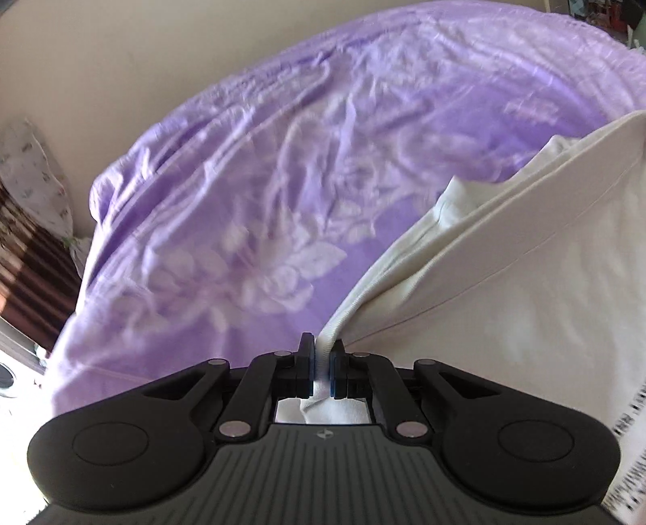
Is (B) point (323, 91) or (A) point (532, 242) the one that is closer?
(A) point (532, 242)

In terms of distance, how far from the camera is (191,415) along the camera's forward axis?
0.210 ft

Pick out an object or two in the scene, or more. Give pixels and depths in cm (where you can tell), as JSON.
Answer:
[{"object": "patterned bag", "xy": [32, 181]}, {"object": "cream-white T-shirt", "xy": [504, 282], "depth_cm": 16.7}, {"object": "purple bedspread", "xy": [263, 194], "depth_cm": 31.3}]

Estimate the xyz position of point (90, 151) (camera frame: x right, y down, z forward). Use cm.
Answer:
(-124.7, -64.1, 115.2)

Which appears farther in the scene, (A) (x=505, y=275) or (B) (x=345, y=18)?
(B) (x=345, y=18)

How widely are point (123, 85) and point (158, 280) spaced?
58.54 inches

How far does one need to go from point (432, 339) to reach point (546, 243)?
11.0 cm

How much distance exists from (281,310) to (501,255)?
0.163 metres

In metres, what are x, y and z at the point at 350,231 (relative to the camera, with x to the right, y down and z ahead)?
(0.021, -0.033, 0.246)

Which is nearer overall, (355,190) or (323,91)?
(355,190)

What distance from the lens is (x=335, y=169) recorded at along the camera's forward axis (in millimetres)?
300

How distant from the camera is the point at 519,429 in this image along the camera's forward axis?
0.053m

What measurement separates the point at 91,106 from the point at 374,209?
1648 mm

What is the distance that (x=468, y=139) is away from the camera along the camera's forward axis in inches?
10.92

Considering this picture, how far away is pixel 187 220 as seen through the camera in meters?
0.297

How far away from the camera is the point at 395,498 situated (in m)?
0.041

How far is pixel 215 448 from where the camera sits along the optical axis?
0.055 metres

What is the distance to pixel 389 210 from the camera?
245 mm
